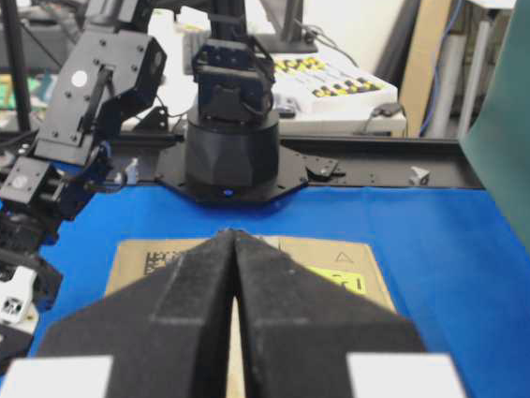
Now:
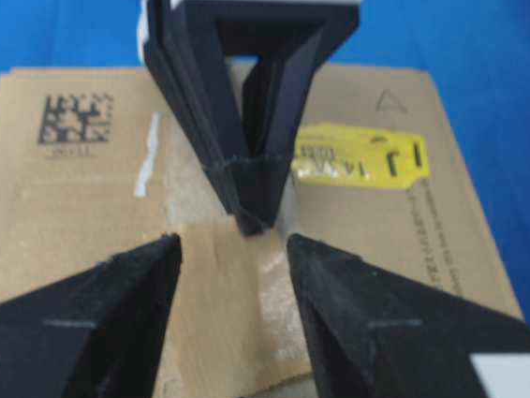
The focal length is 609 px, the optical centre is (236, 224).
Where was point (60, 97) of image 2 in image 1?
[155, 253]
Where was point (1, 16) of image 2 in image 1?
[94, 226]
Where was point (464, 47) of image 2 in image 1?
[411, 248]
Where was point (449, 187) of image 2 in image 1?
[377, 299]
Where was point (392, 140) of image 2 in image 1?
[344, 276]
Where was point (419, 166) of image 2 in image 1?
[359, 288]
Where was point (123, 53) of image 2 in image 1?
hidden
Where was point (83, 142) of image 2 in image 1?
hidden
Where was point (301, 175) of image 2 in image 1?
hidden
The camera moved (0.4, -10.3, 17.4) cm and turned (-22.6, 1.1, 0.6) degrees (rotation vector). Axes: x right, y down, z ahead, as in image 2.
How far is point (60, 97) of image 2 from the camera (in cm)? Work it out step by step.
In image 1: (155, 253)
Lens distortion: small
Without the rotation = (155, 253) rotated by (22.6, -1.1, -0.6) degrees = (137, 5)
Disparity in y = 5 - 97 = -92 px
Pixels from centre = 5 - 224 = -219 px
Depth = (focal length * move down - pixels from centre * move ahead) / disparity = (609 * (-10.3) - (-219) * 17.4) / (-92) = (-6272.7 - (-3810.6)) / (-92) = -2462.1 / (-92) = 26.8 cm
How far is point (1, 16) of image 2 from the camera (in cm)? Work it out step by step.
In image 1: (94, 226)
Lens distortion: small
Without the rotation = (94, 226) rotated by (22.6, -1.1, -0.6) degrees = (68, -26)
Disparity in x = 68 - 1 = 67 px
Pixels from centre = 68 - 236 = -168 px
Depth = (focal length * move right - pixels from centre * move ahead) / disparity = (609 * 0.4 - (-168) * 17.4) / 67 = (243.6 - (-2923.2)) / 67 = 3166.8 / 67 = 47.3 cm
